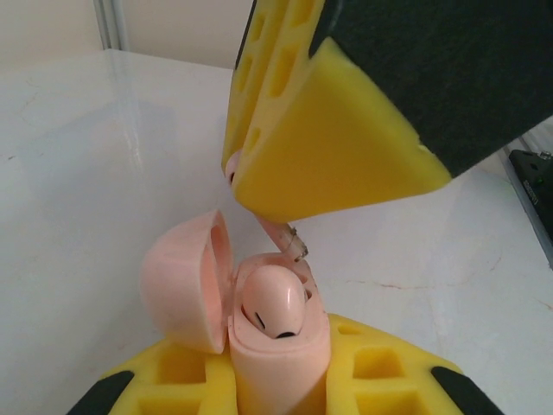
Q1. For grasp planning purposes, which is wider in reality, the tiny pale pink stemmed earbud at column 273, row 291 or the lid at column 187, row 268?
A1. the lid

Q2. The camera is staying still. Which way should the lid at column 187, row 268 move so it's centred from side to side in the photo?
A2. right

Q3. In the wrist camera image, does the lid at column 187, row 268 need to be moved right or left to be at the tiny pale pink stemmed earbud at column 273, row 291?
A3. right

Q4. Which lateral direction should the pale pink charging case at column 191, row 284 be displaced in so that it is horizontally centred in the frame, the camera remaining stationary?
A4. right

